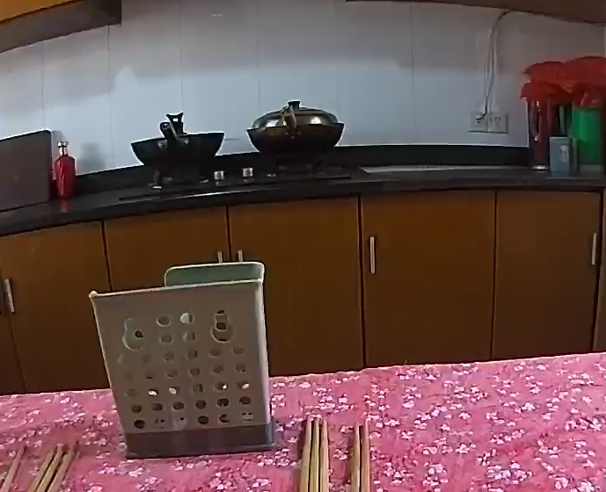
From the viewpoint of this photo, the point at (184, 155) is 5.7 feet away.
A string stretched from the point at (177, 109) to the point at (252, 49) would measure 1.2 feet.
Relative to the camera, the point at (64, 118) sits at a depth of 6.8 feet.
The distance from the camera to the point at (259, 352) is 1.3 feet.
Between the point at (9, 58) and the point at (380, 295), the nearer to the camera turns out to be the point at (380, 295).
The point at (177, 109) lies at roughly 6.8 feet from the camera.
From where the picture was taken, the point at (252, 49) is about 6.8 feet away.
